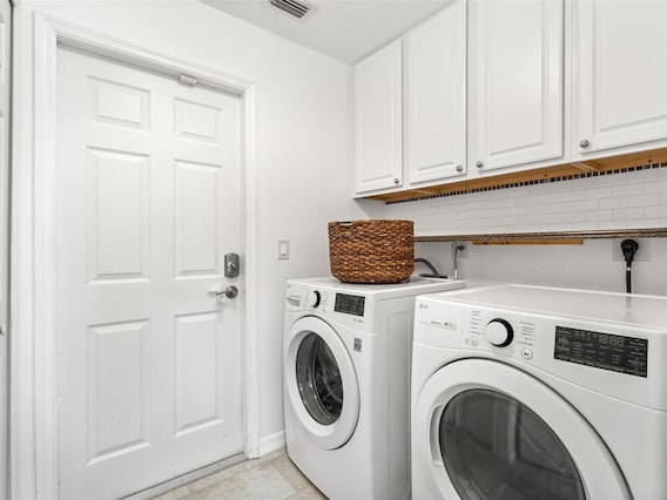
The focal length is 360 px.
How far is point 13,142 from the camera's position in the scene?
137 centimetres

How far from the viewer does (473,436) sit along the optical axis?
1071mm

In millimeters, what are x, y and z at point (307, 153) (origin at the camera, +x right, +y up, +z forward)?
(-154, 579, 2183)

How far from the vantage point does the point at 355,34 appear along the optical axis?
2.04 metres

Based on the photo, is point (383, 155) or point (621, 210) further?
point (383, 155)

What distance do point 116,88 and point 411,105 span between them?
56.0 inches

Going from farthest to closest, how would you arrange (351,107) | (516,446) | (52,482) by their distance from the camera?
1. (351,107)
2. (52,482)
3. (516,446)

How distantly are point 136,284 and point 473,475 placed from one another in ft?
5.07

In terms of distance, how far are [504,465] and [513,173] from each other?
3.77 feet

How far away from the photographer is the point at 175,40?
174 cm

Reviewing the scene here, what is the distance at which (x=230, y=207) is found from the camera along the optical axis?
6.45 feet

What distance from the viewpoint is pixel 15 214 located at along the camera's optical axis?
4.52ft

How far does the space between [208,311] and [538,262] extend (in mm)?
1658

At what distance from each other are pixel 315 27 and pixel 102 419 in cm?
218

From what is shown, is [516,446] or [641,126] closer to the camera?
[516,446]

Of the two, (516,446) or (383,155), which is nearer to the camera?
(516,446)

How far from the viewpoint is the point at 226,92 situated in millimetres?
1962

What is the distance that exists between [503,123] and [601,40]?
0.42 meters

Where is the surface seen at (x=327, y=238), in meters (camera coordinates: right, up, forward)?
(-0.04, 0.07, 2.26)

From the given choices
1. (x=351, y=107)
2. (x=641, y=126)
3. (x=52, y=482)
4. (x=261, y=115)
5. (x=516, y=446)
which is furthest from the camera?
(x=351, y=107)

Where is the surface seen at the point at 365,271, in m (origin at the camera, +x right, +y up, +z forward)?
(0.15, -0.10, 1.63)

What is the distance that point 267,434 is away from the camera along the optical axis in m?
1.99

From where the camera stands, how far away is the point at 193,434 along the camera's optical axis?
1836 millimetres
